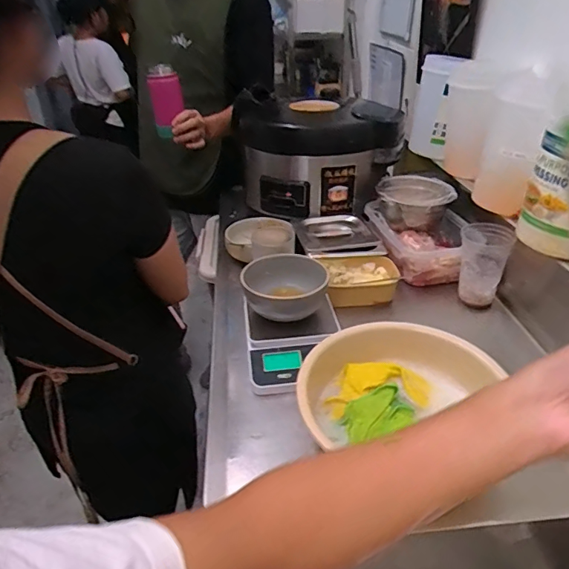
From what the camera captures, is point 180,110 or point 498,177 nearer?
point 498,177

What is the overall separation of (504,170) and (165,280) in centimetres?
67.3

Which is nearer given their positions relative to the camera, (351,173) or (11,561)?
(11,561)

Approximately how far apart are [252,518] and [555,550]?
549 millimetres

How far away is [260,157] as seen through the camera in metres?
1.154

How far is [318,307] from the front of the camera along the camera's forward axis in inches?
30.67

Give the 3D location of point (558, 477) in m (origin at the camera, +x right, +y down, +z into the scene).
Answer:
(0.359, 0.253, 0.606)

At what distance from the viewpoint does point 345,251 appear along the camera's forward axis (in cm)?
100.8

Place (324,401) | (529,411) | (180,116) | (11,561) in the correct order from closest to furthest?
(11,561) < (529,411) < (324,401) < (180,116)

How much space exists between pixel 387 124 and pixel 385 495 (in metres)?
1.011

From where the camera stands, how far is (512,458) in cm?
28.3

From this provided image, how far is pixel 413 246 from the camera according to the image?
98.7cm

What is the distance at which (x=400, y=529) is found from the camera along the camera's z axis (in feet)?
0.960

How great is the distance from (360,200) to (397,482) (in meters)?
0.938

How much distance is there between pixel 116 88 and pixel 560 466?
8.739 ft

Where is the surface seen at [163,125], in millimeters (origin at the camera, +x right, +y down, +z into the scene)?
(-301, -396, 1154)

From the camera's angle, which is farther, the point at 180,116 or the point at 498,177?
the point at 180,116

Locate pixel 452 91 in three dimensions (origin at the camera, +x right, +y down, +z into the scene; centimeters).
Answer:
(40.2, -46.0, 110.3)

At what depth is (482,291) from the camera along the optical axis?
88.1 centimetres

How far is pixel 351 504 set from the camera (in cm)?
29.5

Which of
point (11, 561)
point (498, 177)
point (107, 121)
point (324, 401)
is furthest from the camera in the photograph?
point (107, 121)

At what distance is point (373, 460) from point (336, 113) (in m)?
1.111

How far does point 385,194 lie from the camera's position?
3.463ft
